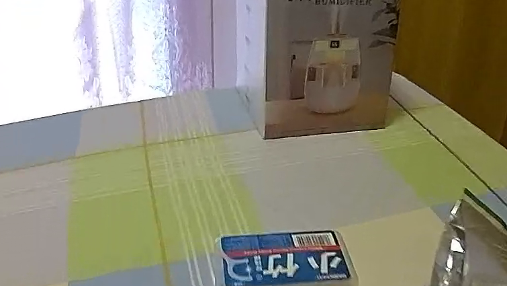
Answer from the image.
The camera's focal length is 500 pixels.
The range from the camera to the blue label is 30.2 cm.
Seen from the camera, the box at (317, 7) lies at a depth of 41.7 cm.
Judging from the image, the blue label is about 7.4 cm long.
